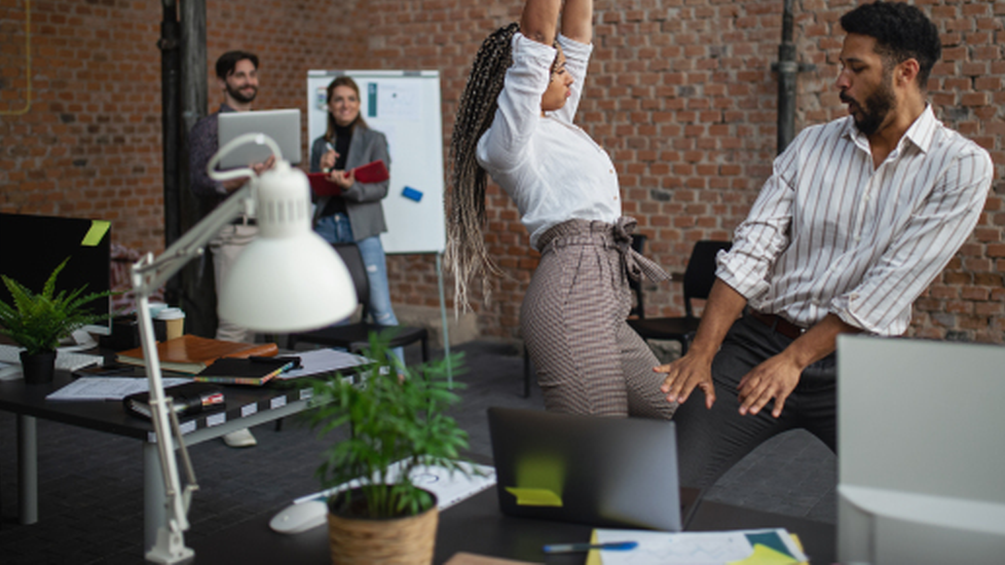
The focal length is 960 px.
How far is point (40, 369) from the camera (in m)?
2.703
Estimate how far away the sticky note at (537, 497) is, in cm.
166.9
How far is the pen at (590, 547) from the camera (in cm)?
156.2
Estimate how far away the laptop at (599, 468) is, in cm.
160.2
